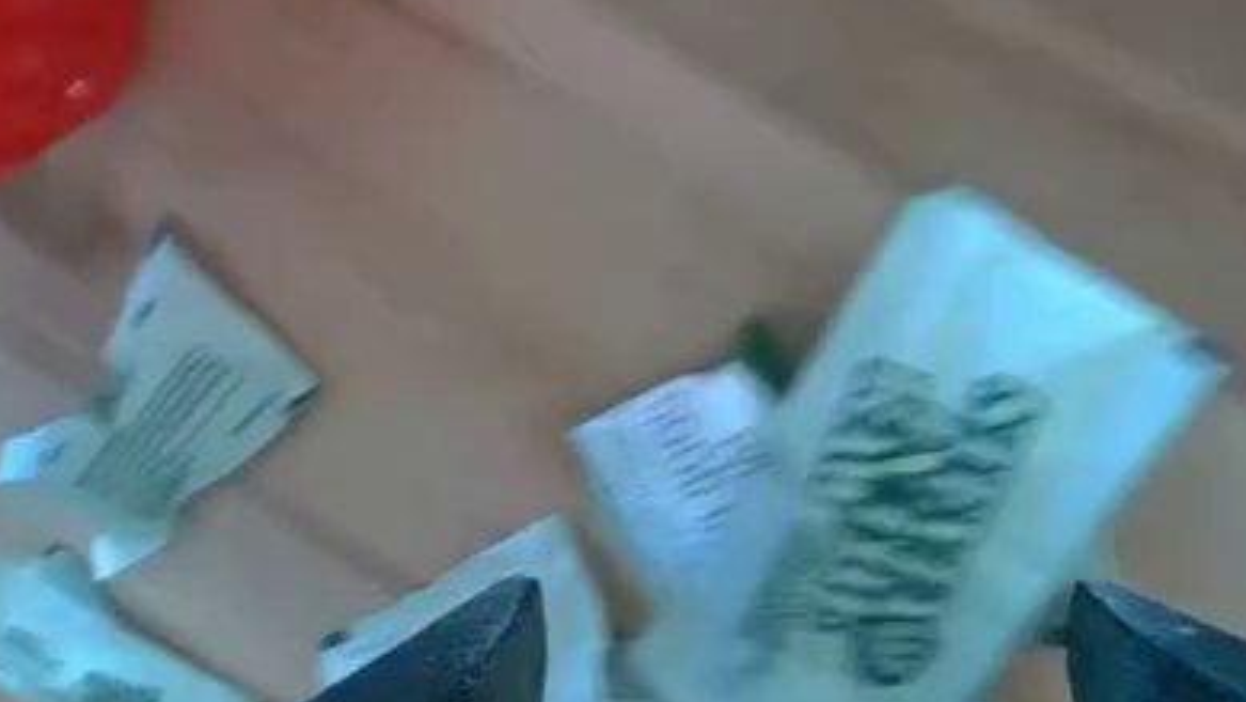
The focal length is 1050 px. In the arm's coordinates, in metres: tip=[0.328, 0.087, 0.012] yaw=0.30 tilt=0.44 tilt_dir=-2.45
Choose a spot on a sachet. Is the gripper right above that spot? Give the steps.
Sachet: pixel (914, 556)
Where the gripper would land: (822, 614)
Error right in the picture ≈ 0.008 m
Error up in the picture ≈ 0.009 m
Picture right, in the arm's axes = (cos(yaw), sin(yaw)) = (cos(0.30), sin(0.30)) = (0.955, 0.296)
Picture up, in the arm's axes = (-sin(yaw), cos(yaw)) = (-0.296, 0.955)
Move = error right * picture right + error up * picture up = 0.008 * (0.955, 0.296) + 0.009 * (-0.296, 0.955) = (0.005, 0.011) m
New position = tip + move = (0.328, 0.087) + (0.005, 0.011) = (0.333, 0.098) m
Distance to move = sqrt(0.005^2 + 0.011^2) = 0.012 m
Lined up (within 0.02 m)? 0.012 < 0.02, so yes
